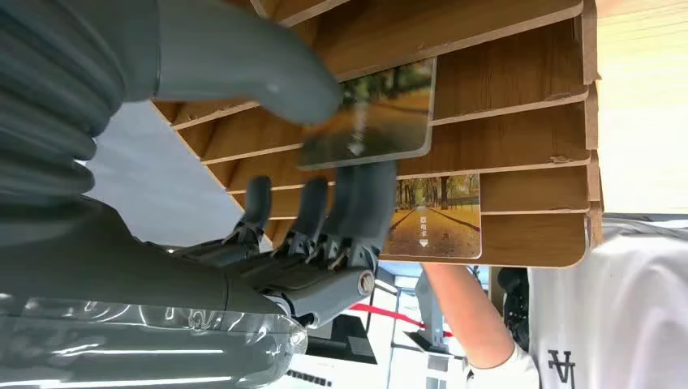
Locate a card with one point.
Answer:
(369,113)

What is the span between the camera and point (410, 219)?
180mm
